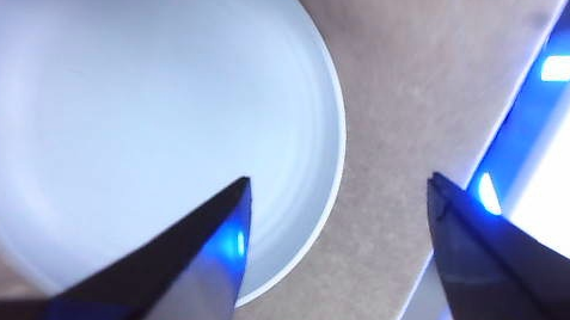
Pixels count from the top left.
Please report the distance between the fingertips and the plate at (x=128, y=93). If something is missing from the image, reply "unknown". About 20.2 cm
